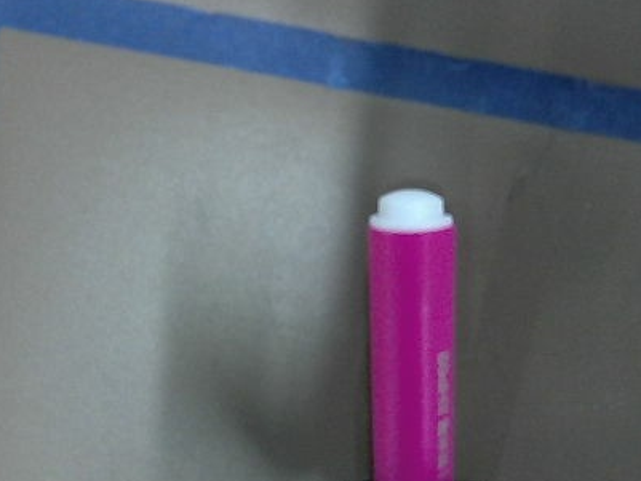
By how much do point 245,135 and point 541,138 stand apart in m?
0.060

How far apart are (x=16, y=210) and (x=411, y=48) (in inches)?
3.45

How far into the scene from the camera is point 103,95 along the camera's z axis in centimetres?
15.3

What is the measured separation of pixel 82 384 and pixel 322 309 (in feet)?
0.180

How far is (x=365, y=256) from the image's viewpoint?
6.07 inches

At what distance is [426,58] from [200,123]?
0.154 feet

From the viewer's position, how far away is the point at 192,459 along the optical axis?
16.4cm

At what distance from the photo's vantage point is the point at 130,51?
0.495 ft

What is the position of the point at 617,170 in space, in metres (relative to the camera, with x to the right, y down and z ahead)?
(0.060, -0.014, 0.148)

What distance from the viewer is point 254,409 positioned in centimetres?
16.1

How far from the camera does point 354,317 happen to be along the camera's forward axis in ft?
0.513

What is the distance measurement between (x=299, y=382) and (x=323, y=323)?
14mm

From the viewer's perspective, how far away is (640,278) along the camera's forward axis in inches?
5.96

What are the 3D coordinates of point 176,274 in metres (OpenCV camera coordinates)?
(-0.030, 0.007, 0.157)

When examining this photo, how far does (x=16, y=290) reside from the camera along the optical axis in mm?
160

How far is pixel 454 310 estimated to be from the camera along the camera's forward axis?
155 millimetres

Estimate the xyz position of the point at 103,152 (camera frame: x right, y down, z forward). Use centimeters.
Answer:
(-4.4, -1.8, 15.4)
